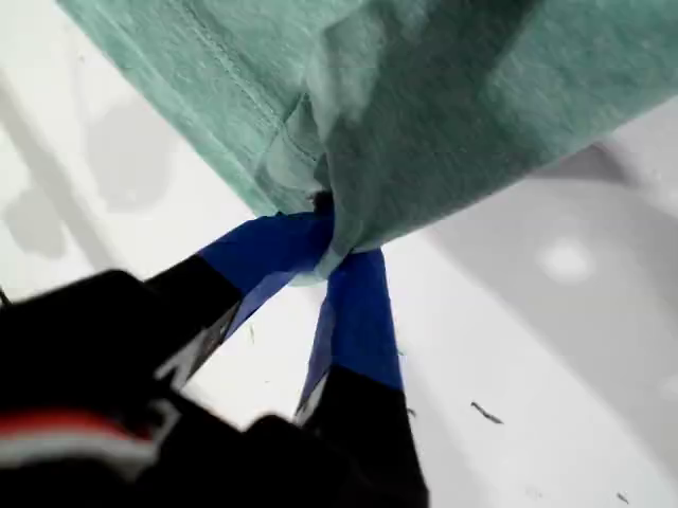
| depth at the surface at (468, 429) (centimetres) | 20 |
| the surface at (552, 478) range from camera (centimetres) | 19 |
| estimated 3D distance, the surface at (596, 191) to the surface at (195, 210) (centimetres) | 16 |
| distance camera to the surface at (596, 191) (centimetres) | 13 |
